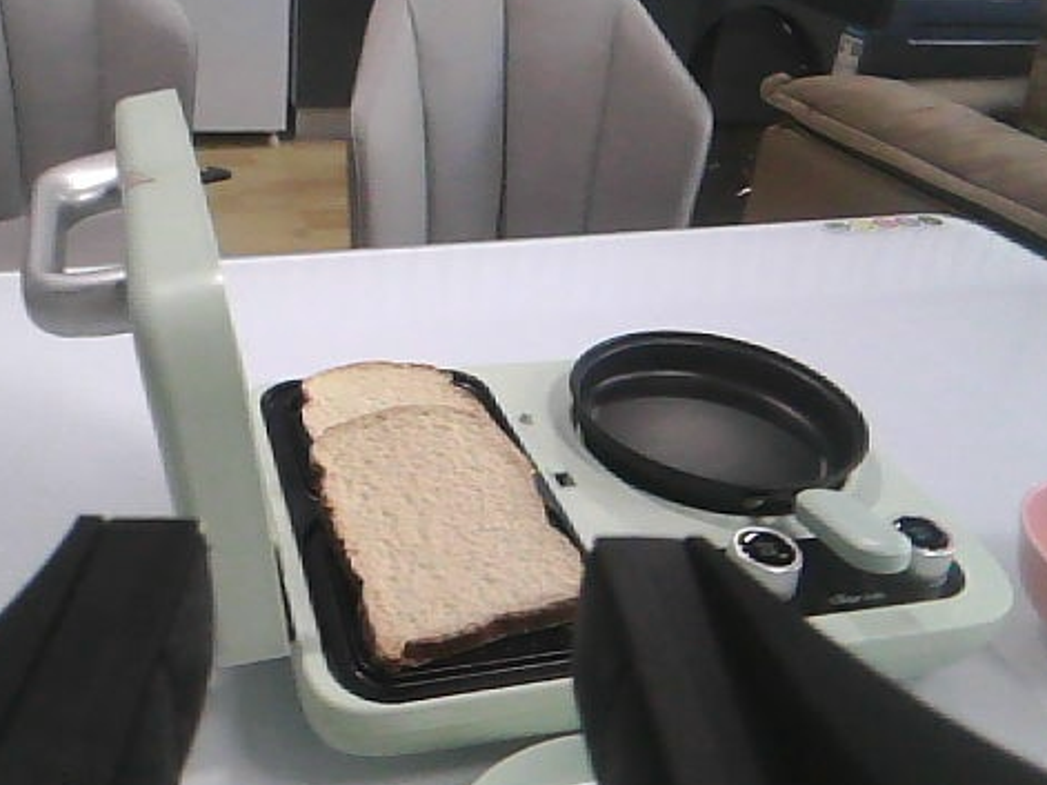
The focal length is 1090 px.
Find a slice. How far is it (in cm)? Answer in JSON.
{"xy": [456, 557], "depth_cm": 48.1}
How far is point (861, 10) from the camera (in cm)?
208.1
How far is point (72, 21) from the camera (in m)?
1.626
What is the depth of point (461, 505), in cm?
50.5
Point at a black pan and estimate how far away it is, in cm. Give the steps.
Location: (714, 423)
Edges: (573, 391), (864, 456)
Apparent span = √((864 - 573)² + (456 - 391)²) = 298 px
Real span ≈ 15.8 cm
Distance = focal length · real span / apparent span = 1090 · 15.8 / 298 = 57.8 cm
